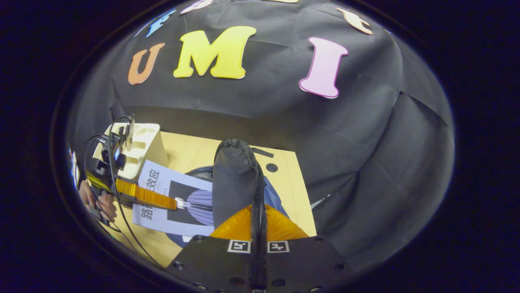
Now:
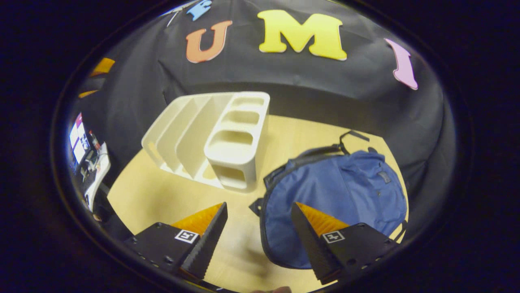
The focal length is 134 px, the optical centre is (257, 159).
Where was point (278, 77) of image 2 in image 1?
[184, 102]
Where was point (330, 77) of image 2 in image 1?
[226, 98]
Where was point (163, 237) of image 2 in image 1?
on the gripper
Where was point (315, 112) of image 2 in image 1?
[216, 132]
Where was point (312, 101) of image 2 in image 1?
[211, 122]
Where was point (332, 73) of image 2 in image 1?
[228, 93]
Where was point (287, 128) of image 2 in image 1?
[189, 148]
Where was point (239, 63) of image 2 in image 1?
[159, 88]
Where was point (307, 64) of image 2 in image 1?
[208, 87]
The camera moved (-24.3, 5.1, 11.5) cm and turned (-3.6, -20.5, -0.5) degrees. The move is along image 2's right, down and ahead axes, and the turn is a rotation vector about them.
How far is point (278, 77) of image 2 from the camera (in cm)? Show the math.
Match in image 1: (184, 102)
Lens distortion: too large to triangulate
Depth ≈ 48.7 cm
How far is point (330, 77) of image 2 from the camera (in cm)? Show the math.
Match in image 1: (226, 98)
Lens distortion: too large to triangulate
Depth ≈ 39.0 cm
